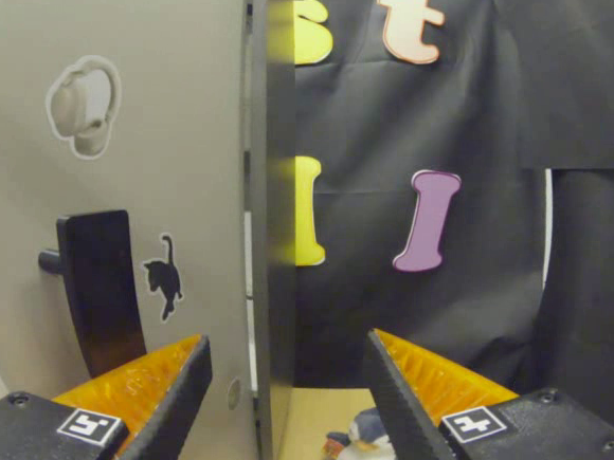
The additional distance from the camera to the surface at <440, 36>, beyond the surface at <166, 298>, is 0.551 m.
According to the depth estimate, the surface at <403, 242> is 0.849 m from the camera.
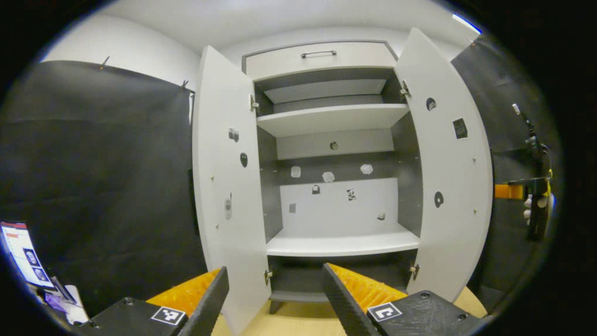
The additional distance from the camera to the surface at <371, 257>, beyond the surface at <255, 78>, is 0.165 m.
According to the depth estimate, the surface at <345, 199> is 0.729 m from the camera.
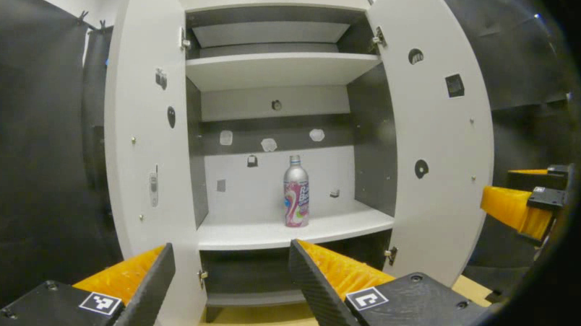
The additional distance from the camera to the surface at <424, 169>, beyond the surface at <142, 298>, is 0.337 m.
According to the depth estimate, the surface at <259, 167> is 0.713 m from the camera.
